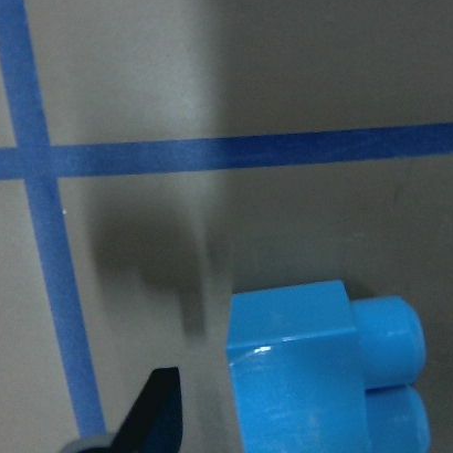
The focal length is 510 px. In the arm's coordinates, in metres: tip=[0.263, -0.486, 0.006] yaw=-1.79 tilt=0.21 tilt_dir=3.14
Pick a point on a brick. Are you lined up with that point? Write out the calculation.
Brick: at (314, 364)
Going straight down, the gripper lands at: (339, 373)
Offset right in the picture ≈ -0.010 m
Offset up in the picture ≈ 0.020 m
Picture right, in the arm's axes = (cos(yaw), sin(yaw)) = (cos(-1.79), sin(-1.79)) = (-0.217, -0.976)
Picture up, in the arm's axes = (-sin(yaw), cos(yaw)) = (0.976, -0.217)
Move = offset right × picture right + offset up × picture up = -0.010 × (-0.217, -0.976) + 0.020 × (0.976, -0.217) = (0.022, 0.005) m
Goal = tip + move = (0.263, -0.486) + (0.022, 0.005) = (0.285, -0.481) m
Length of the move = √(0.022² + 0.005²) = 0.023 m
Lined up (within 0.02 m)? 0.023 ≥ 0.02, so no
